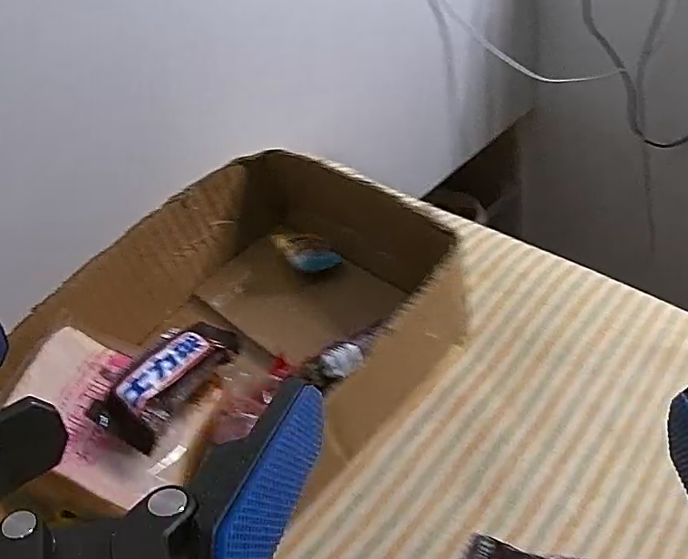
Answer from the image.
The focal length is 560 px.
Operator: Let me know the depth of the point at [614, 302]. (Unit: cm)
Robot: The depth at the point at [614, 302] is 27.1 centimeters.
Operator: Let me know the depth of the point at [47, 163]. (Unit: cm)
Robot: The depth at the point at [47, 163] is 30.5 centimeters.
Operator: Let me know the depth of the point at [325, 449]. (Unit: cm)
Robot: The depth at the point at [325, 449] is 22.2 centimeters.
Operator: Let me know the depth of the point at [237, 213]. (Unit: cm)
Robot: The depth at the point at [237, 213] is 35.1 centimeters.
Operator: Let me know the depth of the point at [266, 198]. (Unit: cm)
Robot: The depth at the point at [266, 198] is 35.8 centimeters.
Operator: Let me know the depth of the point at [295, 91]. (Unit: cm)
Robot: The depth at the point at [295, 91] is 41.2 centimeters.
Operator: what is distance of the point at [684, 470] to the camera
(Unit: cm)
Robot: The photo places the point at [684, 470] at a depth of 8.9 centimeters.
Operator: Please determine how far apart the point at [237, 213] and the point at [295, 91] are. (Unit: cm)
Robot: distance from the point at [237, 213] to the point at [295, 91] is roughly 12.1 centimeters
